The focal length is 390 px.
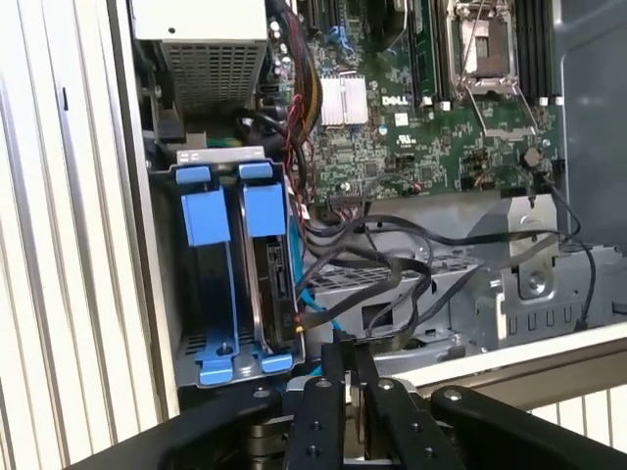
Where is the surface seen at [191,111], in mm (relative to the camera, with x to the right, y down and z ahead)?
(-93, -99, 296)

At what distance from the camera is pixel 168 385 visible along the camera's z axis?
0.608ft

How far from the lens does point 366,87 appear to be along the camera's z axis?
1.163 feet

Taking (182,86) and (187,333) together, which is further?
(187,333)

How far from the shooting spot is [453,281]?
29.5cm

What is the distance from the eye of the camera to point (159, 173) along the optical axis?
0.625 ft

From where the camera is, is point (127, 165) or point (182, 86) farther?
point (182, 86)

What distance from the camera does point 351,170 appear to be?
0.355 metres

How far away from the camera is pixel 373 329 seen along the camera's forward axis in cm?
28.1

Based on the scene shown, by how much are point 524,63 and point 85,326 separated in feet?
1.592

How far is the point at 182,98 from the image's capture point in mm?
263

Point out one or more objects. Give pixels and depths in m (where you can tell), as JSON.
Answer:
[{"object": "motherboard", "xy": [421, 128], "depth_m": 0.372}, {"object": "disk", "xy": [276, 288], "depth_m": 0.211}, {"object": "light blue cable", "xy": [308, 298]}, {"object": "drive cage", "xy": [211, 367], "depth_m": 0.201}]

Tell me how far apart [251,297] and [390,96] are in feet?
0.809

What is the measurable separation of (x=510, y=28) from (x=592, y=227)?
0.223 metres

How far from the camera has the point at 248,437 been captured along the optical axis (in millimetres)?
94

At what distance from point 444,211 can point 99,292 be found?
1.086ft

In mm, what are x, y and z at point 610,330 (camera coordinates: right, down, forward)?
(197, 60, 253)

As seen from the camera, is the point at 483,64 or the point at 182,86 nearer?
the point at 182,86
